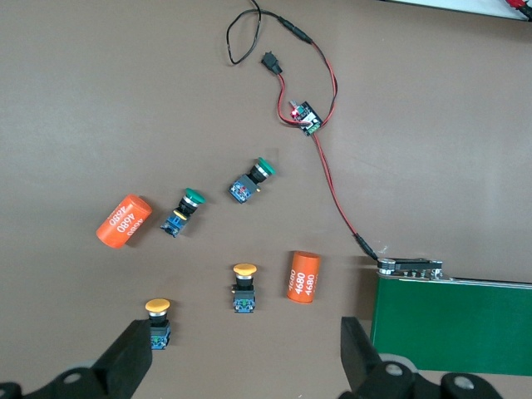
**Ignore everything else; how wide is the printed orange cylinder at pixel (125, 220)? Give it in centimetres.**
I'd put it at 4.5 centimetres.

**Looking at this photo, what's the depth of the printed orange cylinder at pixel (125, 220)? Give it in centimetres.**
It's about 50.4 centimetres away.

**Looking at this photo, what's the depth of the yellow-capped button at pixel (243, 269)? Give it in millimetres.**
It's 535 millimetres away.

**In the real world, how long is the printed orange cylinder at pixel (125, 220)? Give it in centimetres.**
I make the printed orange cylinder at pixel (125, 220) about 8.8 centimetres.

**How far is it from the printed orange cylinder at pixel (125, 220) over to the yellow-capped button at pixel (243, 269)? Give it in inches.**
I get 8.0 inches.

